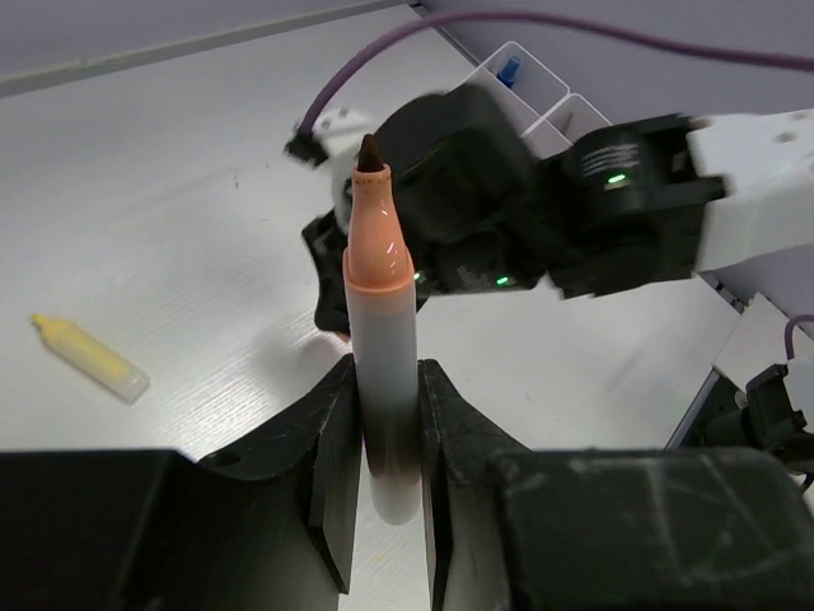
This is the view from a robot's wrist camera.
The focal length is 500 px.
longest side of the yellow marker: 4.1 inches
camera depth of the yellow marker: 14.8 inches
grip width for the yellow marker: 0.9 inches
